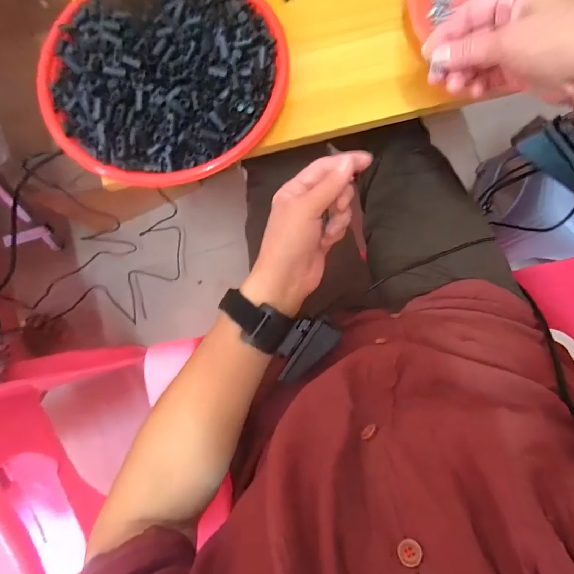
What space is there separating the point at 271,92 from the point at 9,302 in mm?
584

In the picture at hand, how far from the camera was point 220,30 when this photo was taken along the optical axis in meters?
0.337

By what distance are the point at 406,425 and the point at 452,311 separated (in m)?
0.152

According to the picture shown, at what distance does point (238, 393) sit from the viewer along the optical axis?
0.292 meters

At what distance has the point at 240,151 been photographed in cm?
34.8

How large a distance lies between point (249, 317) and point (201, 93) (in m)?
0.215

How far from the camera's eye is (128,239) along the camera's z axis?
33.98 inches

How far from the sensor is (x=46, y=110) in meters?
0.353

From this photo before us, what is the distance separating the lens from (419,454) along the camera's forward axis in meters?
0.233

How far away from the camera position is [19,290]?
2.640 feet

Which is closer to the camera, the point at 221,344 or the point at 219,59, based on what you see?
the point at 221,344

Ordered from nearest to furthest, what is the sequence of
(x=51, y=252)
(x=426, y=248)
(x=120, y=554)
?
1. (x=120, y=554)
2. (x=426, y=248)
3. (x=51, y=252)

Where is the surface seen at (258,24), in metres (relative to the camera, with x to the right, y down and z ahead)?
(-0.027, -0.258, 0.349)

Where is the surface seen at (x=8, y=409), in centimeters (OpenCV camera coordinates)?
(-32.1, 14.2, 44.0)

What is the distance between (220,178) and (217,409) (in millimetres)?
713

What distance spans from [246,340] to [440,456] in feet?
0.519

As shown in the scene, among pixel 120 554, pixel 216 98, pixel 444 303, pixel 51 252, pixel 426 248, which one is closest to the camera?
pixel 120 554

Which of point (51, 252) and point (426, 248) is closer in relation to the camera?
point (426, 248)

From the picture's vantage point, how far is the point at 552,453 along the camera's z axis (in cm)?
21.9

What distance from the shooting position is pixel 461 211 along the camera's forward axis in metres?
0.452

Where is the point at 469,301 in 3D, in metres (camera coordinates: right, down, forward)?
(0.194, 0.016, 0.373)

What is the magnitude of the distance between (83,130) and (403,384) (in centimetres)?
36.6

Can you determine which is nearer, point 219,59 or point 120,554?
point 120,554
